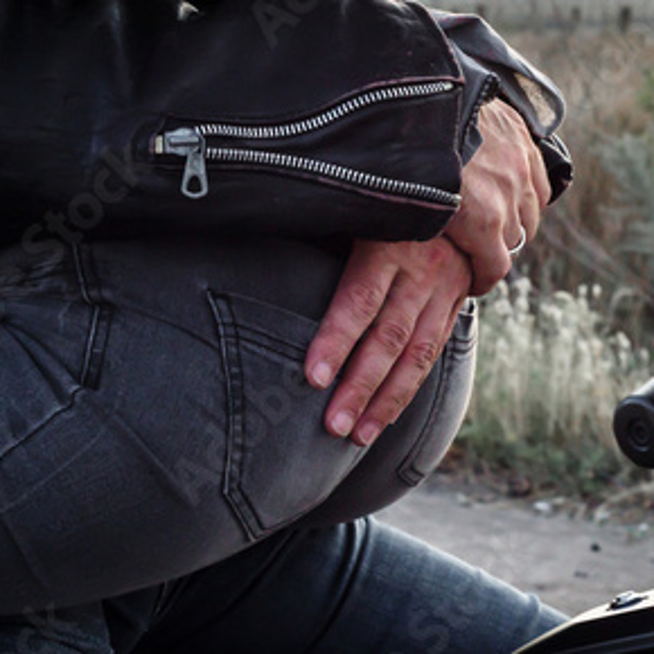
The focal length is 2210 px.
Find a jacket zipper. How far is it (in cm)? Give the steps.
Position in the image: (296, 163)
Endpoints: (156, 152), (454, 89)
Size in pixels = √((454 − 156)² + (152 − 89)²) = 305 px
Real size ≈ 15.0 cm
Depth = focal length × real size / size in pixels = 2210 × 15.0 / 305 = 108.7 cm
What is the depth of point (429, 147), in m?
1.14
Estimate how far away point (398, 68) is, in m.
1.13
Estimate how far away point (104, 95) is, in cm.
109.0
